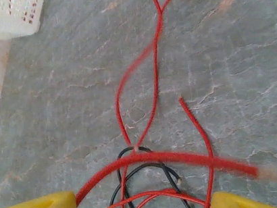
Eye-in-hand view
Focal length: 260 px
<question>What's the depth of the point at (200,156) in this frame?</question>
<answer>210 mm</answer>
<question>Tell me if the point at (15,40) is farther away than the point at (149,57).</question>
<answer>yep</answer>
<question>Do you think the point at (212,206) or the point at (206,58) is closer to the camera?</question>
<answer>the point at (212,206)</answer>
